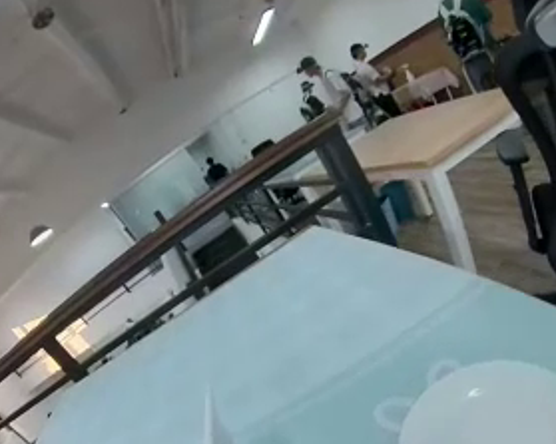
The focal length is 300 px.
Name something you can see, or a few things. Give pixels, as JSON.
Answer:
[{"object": "large white plate", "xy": [499, 439]}]

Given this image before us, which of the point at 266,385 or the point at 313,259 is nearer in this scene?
the point at 266,385

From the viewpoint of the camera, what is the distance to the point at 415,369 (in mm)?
287

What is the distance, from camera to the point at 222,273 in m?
1.027

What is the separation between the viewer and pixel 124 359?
2.369 feet

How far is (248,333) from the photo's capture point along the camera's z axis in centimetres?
53.0

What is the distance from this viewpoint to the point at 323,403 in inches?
11.80

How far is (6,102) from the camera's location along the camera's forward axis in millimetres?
3100

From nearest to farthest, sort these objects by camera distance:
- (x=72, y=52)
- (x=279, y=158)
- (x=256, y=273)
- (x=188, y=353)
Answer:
1. (x=188, y=353)
2. (x=256, y=273)
3. (x=279, y=158)
4. (x=72, y=52)

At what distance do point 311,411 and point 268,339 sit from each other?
19.3 centimetres

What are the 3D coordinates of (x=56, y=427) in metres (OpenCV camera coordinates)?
(-0.575, 0.525, 0.526)

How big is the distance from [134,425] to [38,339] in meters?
0.744

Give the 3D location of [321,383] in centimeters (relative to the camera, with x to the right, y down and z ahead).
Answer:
(6.0, 18.8, 32.9)

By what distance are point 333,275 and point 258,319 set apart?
16.6cm

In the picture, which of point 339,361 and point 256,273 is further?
point 256,273

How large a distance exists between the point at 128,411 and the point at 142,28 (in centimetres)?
512.0

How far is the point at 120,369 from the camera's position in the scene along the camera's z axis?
0.675 m

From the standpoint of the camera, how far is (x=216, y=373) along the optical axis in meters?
0.453
